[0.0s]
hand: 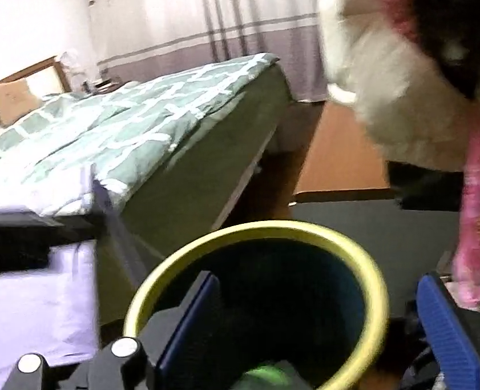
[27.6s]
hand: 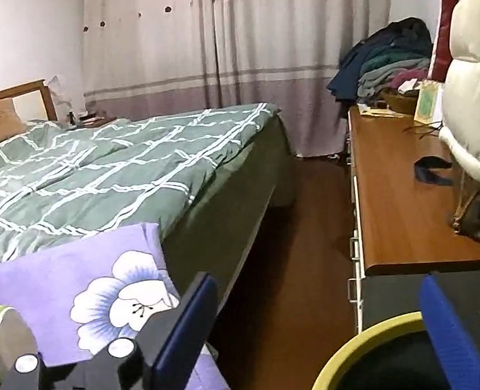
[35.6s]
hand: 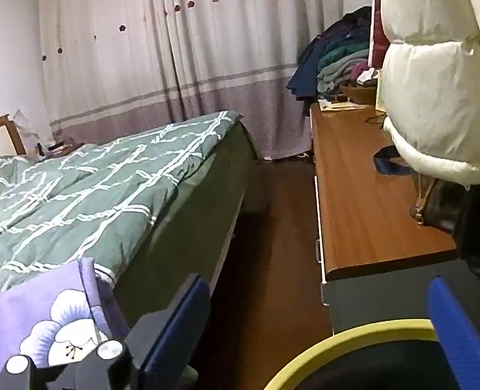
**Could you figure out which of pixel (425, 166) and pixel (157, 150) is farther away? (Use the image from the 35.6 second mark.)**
Pixel (157, 150).

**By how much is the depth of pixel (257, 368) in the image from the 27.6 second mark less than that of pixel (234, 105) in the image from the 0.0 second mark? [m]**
0.42 m.

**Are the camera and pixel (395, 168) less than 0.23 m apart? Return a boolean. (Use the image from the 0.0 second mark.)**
False

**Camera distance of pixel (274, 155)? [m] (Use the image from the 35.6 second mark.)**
~2.89 m.

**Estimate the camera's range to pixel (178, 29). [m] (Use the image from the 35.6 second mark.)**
~2.71 m.

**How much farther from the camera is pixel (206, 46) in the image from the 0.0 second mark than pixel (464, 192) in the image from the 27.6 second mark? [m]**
2.39 m.

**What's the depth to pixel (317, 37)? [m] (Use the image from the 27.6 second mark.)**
~2.57 m.

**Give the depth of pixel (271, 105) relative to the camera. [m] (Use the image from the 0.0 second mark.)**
~1.91 m.

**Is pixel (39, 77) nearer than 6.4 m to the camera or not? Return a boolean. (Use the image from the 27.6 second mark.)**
True

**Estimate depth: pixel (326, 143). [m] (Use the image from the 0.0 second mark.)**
~0.82 m.

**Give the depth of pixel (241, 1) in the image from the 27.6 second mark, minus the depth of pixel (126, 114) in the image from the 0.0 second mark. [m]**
0.98 m.

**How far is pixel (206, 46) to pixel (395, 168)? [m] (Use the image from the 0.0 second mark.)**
~2.92 m.

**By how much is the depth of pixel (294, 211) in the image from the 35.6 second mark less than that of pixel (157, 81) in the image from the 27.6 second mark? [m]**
0.94 m.

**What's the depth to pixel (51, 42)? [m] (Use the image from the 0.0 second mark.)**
~2.78 m.

